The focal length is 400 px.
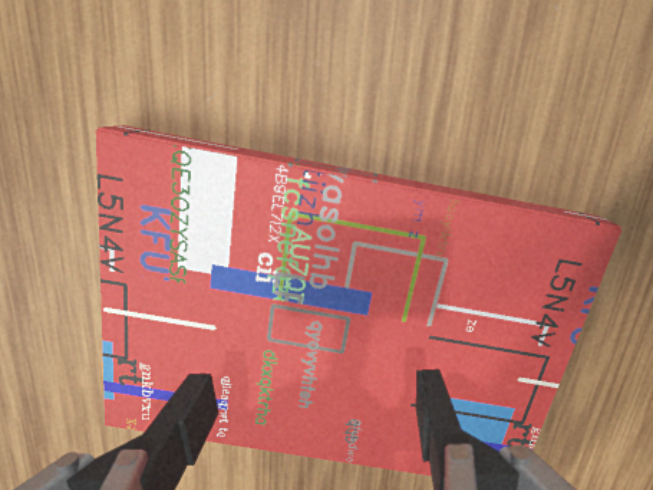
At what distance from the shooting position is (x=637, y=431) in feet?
0.632

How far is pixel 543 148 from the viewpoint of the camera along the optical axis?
154 mm

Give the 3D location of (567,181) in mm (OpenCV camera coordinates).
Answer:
(102, -27, 157)

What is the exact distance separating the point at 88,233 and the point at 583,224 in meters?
0.210

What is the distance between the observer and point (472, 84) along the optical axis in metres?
0.150

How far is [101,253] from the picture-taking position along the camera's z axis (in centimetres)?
17.4

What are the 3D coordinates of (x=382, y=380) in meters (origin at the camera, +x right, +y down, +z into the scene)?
(0.026, 0.061, 0.179)

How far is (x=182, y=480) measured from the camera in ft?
0.776

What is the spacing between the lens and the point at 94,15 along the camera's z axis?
16.1 centimetres

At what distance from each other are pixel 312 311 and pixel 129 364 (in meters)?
0.088

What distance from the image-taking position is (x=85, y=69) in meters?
0.168

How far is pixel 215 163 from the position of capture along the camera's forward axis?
0.156 m

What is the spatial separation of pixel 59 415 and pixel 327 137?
8.05 inches
